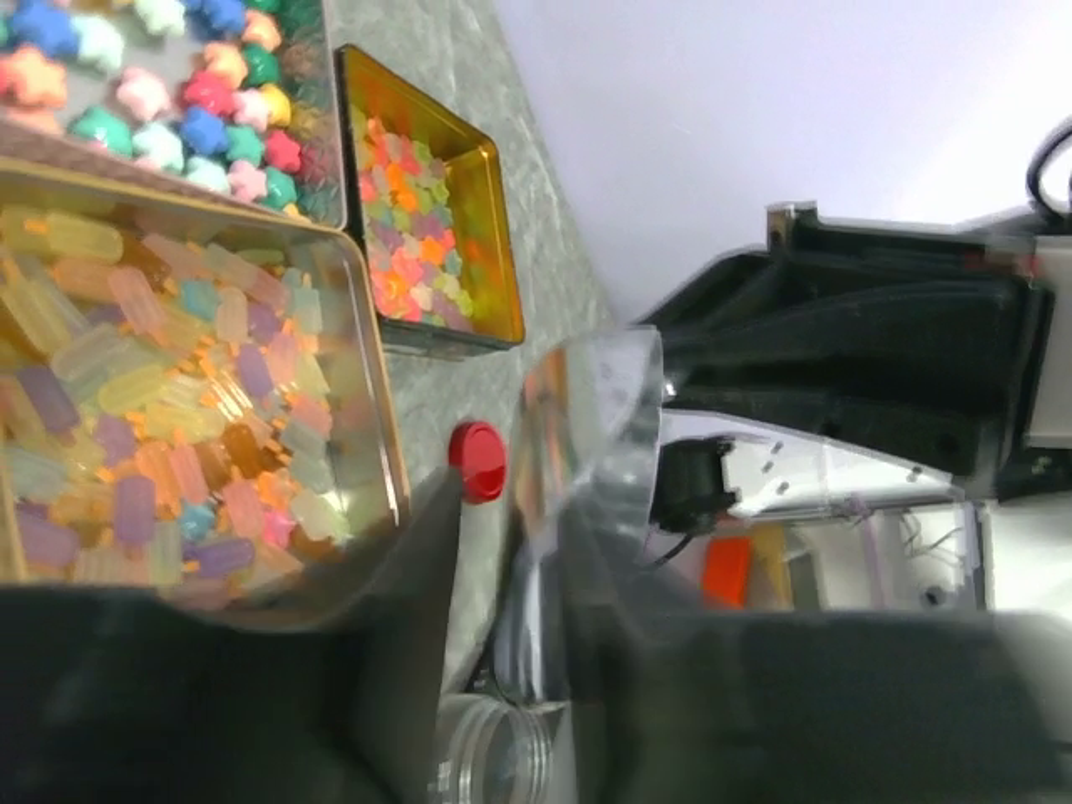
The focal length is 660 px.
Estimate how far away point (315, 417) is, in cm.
36.2
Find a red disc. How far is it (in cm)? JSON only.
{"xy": [478, 451], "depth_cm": 50.0}
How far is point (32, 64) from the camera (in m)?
0.26
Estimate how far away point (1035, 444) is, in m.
0.19
